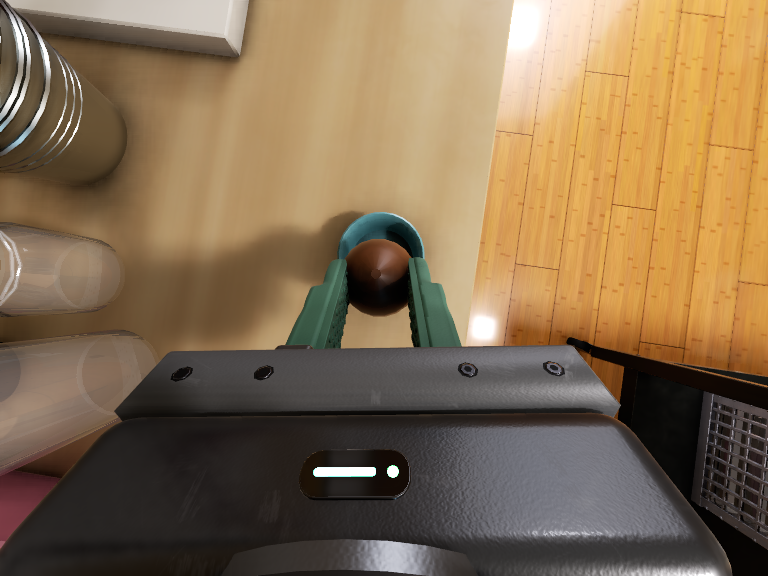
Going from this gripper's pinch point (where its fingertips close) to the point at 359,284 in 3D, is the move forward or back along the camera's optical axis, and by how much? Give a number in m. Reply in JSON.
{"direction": "back", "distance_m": 0.022}

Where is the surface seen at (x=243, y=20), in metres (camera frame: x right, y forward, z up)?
(-0.136, 0.278, 0.260)

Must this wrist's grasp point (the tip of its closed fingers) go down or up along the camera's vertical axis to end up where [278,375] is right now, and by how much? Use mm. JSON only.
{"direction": "down", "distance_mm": 30}

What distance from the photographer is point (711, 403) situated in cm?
71.9

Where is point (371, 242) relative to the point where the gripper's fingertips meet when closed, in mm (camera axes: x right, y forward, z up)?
(-4, -9, 17)

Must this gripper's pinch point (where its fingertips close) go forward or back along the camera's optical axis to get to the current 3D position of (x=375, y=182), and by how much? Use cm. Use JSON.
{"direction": "forward", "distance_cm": 11.2}

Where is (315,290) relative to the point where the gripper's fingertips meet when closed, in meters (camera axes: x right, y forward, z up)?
(-0.028, -0.035, -0.009)

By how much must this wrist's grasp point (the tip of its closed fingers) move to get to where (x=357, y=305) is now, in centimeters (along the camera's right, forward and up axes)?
(-1.1, -0.7, -1.8)

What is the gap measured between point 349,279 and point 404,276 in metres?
0.028

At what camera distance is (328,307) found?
0.388 feet

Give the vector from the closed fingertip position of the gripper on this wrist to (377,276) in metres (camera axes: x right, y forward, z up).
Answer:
(0.000, -0.026, -0.003)

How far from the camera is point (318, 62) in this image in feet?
0.920

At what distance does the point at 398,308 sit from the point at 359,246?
0.132ft

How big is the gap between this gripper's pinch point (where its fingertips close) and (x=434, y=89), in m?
0.222

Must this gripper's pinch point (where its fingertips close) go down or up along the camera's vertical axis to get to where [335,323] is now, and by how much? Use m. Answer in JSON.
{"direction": "down", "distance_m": 0.022}

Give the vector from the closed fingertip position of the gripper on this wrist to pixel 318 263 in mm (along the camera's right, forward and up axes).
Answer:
(-60, 111, 15)

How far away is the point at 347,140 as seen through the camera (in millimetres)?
278

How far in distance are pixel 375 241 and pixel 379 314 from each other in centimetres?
4.0

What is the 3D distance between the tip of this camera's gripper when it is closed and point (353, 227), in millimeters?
88

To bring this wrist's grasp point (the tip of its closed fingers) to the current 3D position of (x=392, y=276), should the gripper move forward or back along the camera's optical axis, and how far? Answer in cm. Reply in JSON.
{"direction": "back", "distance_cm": 2.3}
